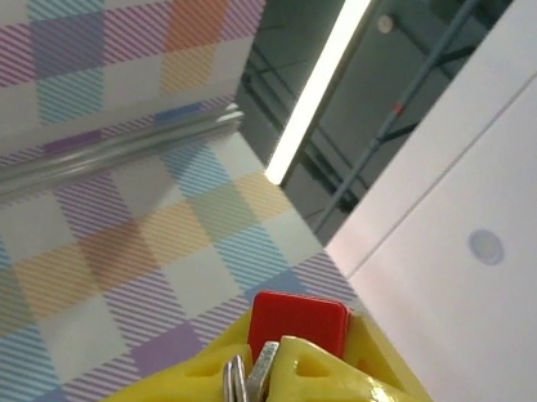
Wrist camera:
[INFO] the metal key at (263, 383) from gripper fingertips: 0.7 in
